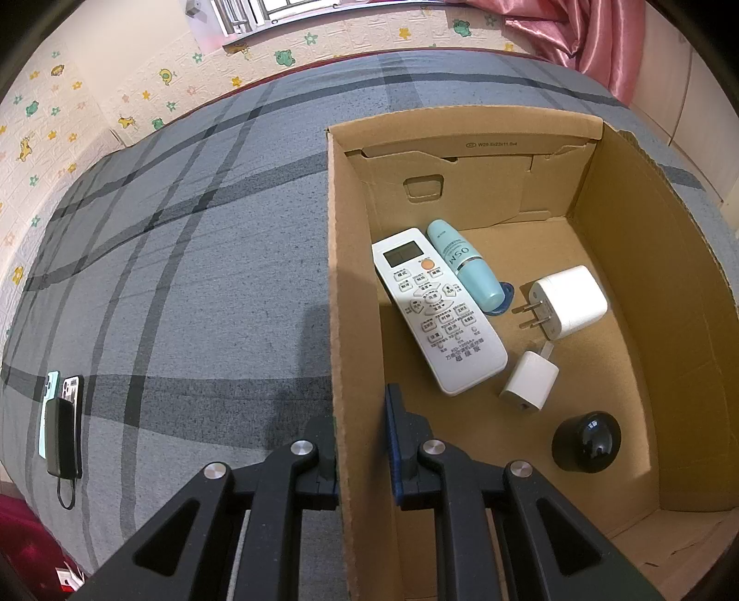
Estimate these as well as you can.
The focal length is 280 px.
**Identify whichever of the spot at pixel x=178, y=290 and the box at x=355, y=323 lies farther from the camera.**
spot at pixel x=178, y=290

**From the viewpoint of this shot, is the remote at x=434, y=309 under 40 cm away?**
Yes.

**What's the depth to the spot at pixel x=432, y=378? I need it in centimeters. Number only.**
18.2

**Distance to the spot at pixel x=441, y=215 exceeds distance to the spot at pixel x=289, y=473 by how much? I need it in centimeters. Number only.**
15.0

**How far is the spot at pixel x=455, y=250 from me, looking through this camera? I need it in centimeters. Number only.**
19.6

